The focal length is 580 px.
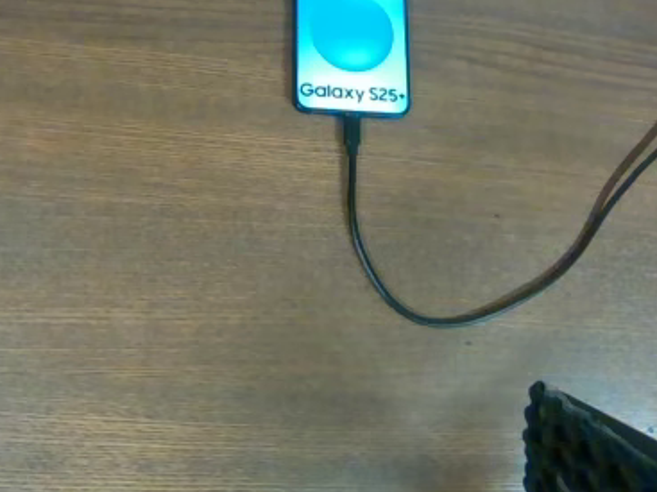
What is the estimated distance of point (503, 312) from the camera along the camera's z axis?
0.388 metres

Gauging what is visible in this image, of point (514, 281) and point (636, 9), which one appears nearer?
point (514, 281)

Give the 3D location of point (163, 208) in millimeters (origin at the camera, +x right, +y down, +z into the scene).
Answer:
(-98, -22, 335)

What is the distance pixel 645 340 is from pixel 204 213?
0.303m

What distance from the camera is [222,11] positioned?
360mm

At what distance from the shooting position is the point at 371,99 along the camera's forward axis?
37.2 centimetres

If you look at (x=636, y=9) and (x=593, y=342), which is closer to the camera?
(x=593, y=342)

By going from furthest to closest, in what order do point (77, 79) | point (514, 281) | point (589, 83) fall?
point (589, 83)
point (514, 281)
point (77, 79)

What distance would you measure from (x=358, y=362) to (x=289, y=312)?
52 mm

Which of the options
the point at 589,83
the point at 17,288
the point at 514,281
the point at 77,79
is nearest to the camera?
the point at 17,288

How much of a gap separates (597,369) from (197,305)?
26.1cm

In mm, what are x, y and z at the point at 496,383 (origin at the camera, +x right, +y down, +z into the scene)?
(103, 85, 380)

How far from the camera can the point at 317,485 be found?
34.2 cm

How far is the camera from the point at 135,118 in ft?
1.104

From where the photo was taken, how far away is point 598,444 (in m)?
0.083

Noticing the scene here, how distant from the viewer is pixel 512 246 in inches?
15.58

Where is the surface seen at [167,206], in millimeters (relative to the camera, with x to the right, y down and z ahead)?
(-96, -23, 336)

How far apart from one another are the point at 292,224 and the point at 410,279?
8.2 centimetres

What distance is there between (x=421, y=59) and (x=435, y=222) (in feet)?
0.363

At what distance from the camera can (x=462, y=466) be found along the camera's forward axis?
0.368 metres

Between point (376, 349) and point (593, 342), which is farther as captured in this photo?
point (593, 342)

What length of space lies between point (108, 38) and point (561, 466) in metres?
0.338

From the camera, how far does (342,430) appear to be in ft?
1.147
